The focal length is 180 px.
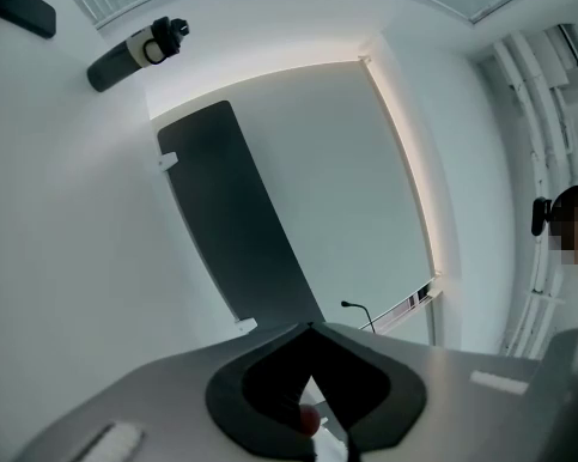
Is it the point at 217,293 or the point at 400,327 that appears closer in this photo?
the point at 217,293

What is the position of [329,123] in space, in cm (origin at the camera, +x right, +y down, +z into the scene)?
(15.5, -43.7, 65.9)

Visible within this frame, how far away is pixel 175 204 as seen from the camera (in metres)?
0.474

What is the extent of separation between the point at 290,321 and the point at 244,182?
42.9cm

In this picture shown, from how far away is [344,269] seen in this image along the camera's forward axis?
0.715m

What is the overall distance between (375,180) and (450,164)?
1.228 ft

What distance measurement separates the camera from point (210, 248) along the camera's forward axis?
48.6 centimetres

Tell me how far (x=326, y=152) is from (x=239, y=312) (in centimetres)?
64.5

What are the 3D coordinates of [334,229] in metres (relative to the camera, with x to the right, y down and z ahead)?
(0.179, -0.008, 0.695)

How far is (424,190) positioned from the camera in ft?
2.424

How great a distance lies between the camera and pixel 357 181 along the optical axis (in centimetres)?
69.2

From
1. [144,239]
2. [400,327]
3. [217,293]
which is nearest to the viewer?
[144,239]

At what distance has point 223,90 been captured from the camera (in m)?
0.597

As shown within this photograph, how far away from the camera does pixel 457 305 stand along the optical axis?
72.0 centimetres

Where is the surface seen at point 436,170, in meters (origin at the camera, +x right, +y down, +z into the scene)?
(0.651, -0.283, 0.633)

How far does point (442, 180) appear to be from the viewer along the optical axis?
0.622 metres

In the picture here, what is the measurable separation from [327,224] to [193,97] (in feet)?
2.358

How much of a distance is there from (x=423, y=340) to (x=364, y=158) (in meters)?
1.176

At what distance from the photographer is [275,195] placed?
65.6 centimetres

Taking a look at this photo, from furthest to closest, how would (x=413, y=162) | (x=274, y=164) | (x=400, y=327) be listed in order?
(x=400, y=327)
(x=413, y=162)
(x=274, y=164)

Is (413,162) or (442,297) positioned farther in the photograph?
(442,297)

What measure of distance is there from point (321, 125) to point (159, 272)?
0.717 m

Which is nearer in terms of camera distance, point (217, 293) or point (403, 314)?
point (217, 293)
